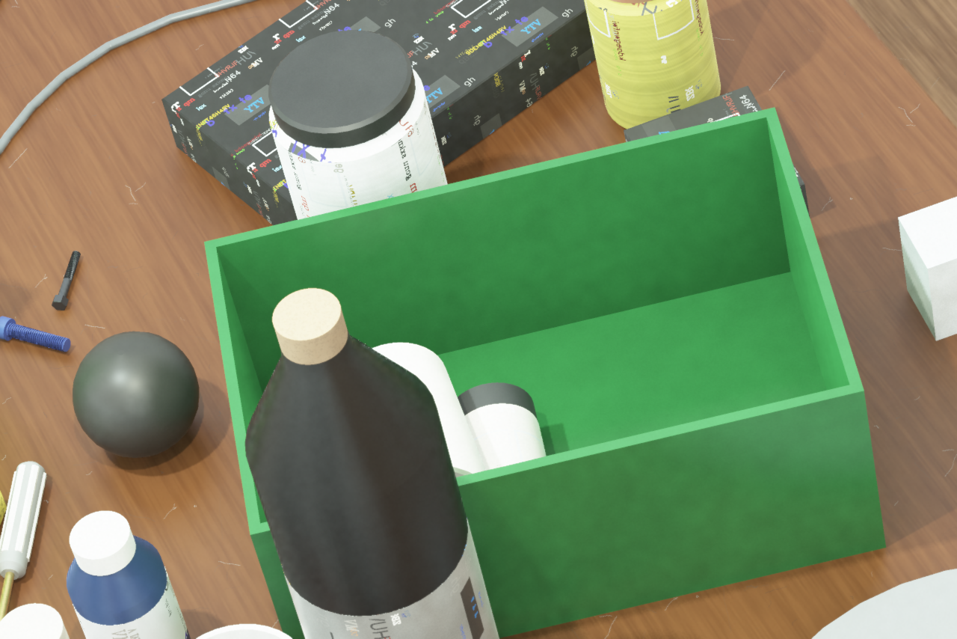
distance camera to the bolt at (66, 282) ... 2.11 meters.
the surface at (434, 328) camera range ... 2.02 meters.
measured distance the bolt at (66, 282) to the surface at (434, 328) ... 0.23 meters.
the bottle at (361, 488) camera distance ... 1.67 meters.
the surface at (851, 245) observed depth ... 2.04 meters.
